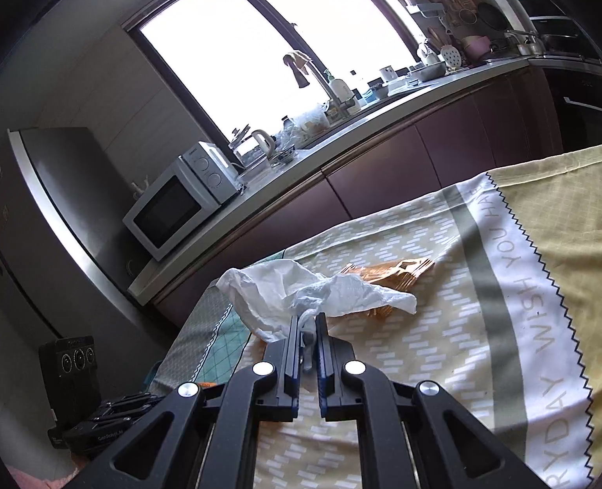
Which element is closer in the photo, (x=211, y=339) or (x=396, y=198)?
(x=211, y=339)

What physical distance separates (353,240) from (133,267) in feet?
2.835

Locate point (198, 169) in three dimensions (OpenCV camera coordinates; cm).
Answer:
(-36.3, -27.1, 76.8)

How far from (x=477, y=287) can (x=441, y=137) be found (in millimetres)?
696

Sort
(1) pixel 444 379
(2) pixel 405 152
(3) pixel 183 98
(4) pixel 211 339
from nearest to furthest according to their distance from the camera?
(1) pixel 444 379
(4) pixel 211 339
(2) pixel 405 152
(3) pixel 183 98

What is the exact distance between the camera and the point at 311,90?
1132mm

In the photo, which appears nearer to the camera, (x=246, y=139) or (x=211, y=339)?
(x=211, y=339)

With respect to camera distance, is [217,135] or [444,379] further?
[217,135]

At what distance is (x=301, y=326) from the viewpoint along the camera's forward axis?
0.106 metres

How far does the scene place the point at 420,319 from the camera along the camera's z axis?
6.94 inches

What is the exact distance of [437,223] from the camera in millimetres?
252

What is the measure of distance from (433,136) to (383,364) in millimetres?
745

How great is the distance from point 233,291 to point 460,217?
248mm

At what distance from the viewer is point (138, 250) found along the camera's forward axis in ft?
2.830

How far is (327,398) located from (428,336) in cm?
13.6

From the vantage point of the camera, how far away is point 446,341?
0.479 ft

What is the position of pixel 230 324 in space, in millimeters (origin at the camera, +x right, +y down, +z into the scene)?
(-109, 122, 345)

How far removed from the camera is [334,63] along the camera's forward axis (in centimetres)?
108.6

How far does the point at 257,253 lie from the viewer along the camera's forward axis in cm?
70.3

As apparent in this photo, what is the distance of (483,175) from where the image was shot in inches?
9.46

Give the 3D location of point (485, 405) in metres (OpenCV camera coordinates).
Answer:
(0.115, 0.097, 0.089)

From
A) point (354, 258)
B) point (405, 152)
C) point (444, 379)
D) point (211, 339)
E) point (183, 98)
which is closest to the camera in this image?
point (444, 379)

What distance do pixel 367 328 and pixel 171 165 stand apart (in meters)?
0.809
